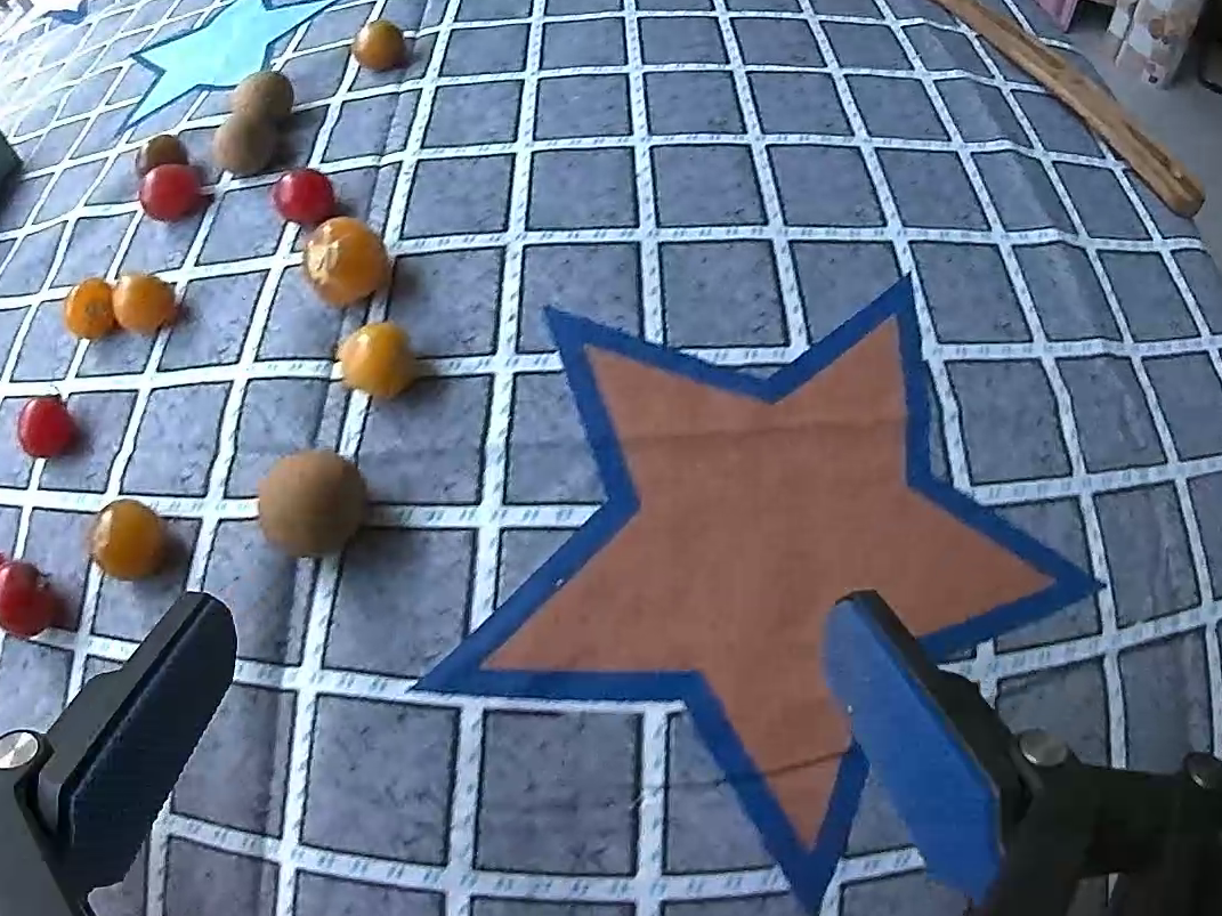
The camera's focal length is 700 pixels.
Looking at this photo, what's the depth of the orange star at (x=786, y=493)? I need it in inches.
Around 6.2 inches.
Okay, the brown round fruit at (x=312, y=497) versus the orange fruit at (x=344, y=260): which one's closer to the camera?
The brown round fruit.
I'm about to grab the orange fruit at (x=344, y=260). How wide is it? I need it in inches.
Around 0.9 inches.
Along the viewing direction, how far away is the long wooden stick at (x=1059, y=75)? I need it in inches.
Around 8.1 inches.
